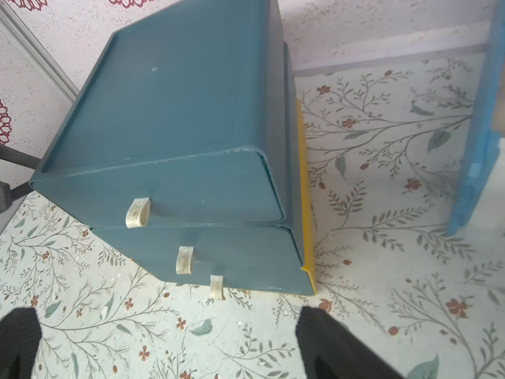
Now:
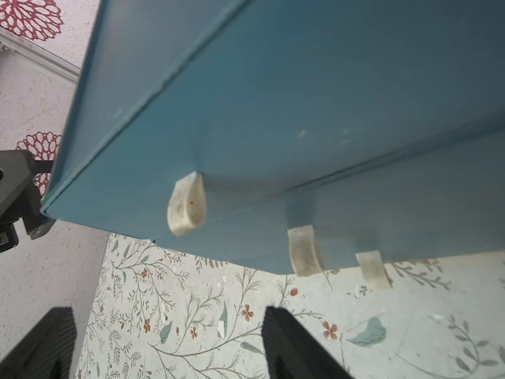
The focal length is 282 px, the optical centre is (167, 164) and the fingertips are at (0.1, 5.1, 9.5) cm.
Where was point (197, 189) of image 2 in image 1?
[146, 207]
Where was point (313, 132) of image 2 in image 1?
[207, 202]
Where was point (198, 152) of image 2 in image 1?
[153, 189]
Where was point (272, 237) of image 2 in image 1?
[169, 249]
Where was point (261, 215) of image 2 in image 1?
[168, 233]
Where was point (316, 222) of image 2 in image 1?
[196, 247]
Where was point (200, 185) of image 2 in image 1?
[148, 205]
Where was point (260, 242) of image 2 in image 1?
[161, 250]
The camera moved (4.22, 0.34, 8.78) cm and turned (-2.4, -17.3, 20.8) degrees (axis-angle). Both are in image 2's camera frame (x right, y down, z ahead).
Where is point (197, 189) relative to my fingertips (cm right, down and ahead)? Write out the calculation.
Same point in image 1: (146, 207)
Lens distortion: small
With the camera's turn undone = (146, 207) rotated by (2.4, 17.3, -20.8) degrees = (245, 185)
Shift in x = 245 - 197 = 48 px
Pixels from centre = 245 - 167 = 78 px
Depth = (focal length * move right - pixels from centre * move ahead) / shift = (282 * 4.22 - 78 * 8.78) / 48 = (1190.04 - 684.84) / 48 = 505.2 / 48 = 10.5 cm
Right of the camera = (x - centre x) * depth / focal length = (197 - 167) * 10.5 / 282 = 1.1 cm
Down from the camera = (y - centre y) * depth / focal length = (189 - 164) * 10.5 / 282 = 0.9 cm
From the fingertips = (right, down, depth) - fingertips = (1.1, 0.9, 10.5) - (0.1, 5.1, 9.5) = (1.0, -4.2, 1.0) cm
If I closed now, would that point be between the fingertips? no
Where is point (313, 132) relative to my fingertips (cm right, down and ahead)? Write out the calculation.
Same point in image 1: (207, 202)
Lens distortion: small, but non-square pixels can throw off triangulation
Depth by eye ~ 7.6 cm
Right of the camera = (x - centre x) * depth / focal length = (313 - 167) * 7.6 / 282 = 3.9 cm
Down from the camera = (y - centre y) * depth / focal length = (132 - 164) * 7.6 / 282 = -0.9 cm
From the fingertips = (right, down, depth) - fingertips = (3.9, -0.9, 7.6) - (0.1, 5.1, 9.5) = (3.8, -6.0, -1.9) cm
If I closed now, would that point be between the fingertips? no
